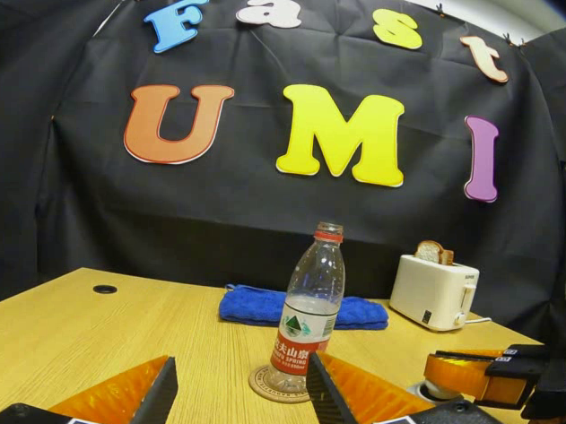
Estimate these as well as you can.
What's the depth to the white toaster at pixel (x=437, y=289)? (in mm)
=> around 515 millimeters
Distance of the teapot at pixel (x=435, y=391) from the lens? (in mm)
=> around 210 millimeters
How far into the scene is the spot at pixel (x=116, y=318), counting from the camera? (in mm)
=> around 361 millimeters
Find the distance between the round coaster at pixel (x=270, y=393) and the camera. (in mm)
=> around 248 millimeters
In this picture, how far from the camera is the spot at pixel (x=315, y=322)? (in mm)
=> around 254 millimeters
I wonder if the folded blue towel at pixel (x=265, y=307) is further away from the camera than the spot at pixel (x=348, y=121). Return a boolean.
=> false
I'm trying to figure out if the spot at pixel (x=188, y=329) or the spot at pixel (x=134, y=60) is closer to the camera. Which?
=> the spot at pixel (x=188, y=329)
